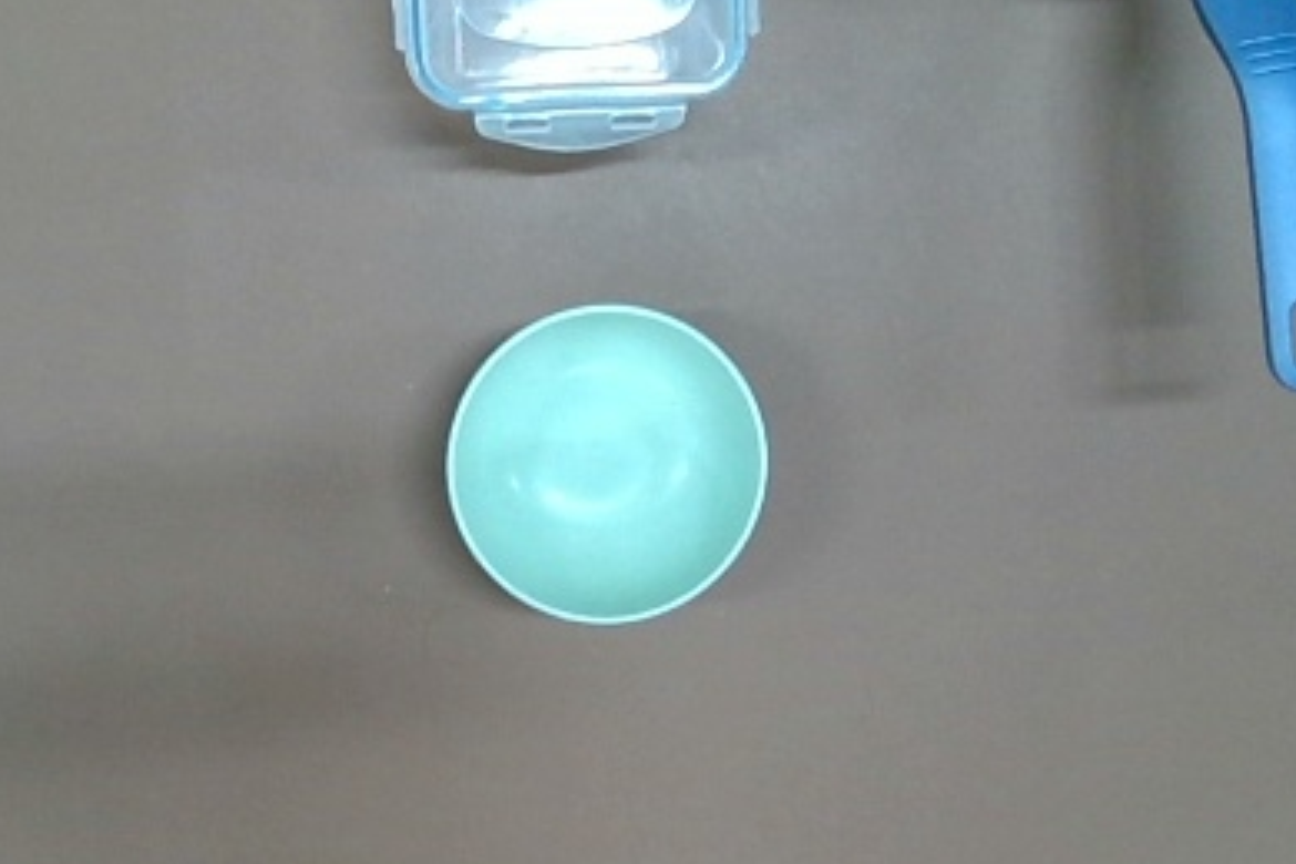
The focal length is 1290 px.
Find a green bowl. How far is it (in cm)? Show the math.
Location: (603, 453)
Edge pixels: (608, 307), (608, 623)
Size in the image = 623 - 307 = 316 px
True size: about 13.5 cm
Depth = focal length * true size / size in the image = 1290 * 13.5 / 316 = 55.1 cm
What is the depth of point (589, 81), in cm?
49.3
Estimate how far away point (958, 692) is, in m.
0.615
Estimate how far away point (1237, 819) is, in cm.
62.9
